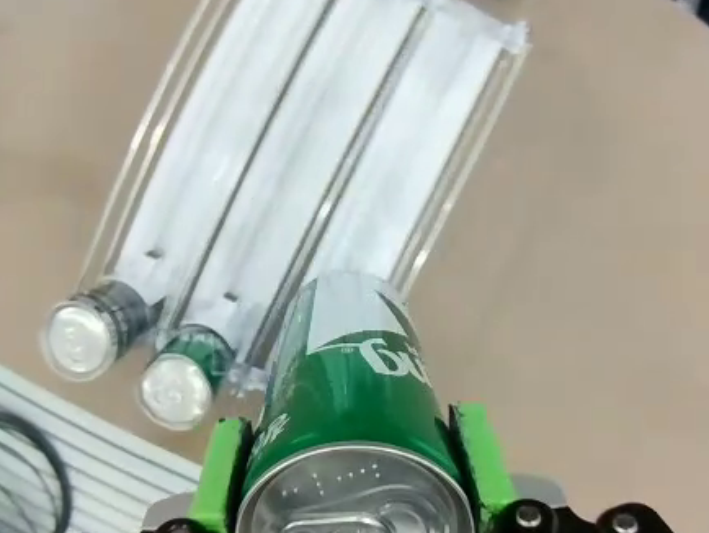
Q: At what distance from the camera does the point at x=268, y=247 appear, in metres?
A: 0.492 metres
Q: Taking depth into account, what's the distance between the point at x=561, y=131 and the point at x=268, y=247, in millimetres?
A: 273 millimetres
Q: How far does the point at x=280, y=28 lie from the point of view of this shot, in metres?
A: 0.467 metres
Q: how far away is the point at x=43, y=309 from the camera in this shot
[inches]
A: 19.7 inches
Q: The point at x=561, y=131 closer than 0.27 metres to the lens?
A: no
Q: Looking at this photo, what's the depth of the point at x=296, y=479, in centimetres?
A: 11.6 centimetres
